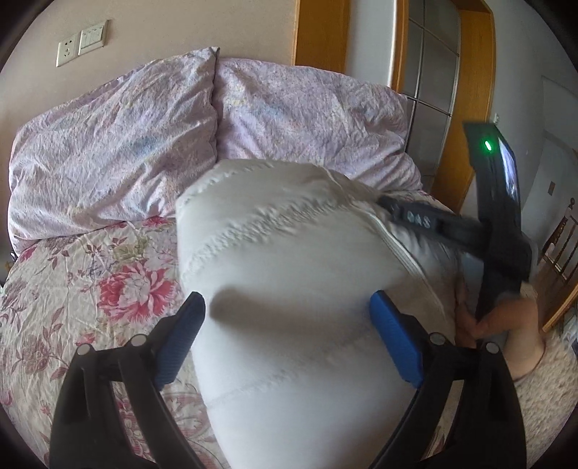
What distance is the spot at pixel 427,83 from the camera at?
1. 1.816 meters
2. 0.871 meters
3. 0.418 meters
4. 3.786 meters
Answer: 2.
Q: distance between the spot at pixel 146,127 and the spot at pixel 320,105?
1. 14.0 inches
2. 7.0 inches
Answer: 1.
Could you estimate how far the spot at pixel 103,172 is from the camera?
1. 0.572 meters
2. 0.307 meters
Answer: 2.
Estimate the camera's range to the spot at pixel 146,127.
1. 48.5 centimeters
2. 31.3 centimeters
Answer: 2.
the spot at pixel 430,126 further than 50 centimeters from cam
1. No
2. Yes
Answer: 2.
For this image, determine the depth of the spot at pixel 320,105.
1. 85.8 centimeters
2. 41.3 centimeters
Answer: 2.
